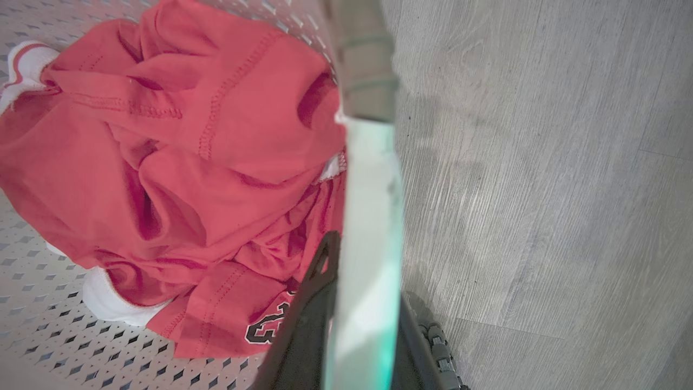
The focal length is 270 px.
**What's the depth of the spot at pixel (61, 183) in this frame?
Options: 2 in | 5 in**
5 in

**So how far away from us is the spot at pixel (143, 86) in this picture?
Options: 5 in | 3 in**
5 in

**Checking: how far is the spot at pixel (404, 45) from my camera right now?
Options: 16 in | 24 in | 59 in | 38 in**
16 in

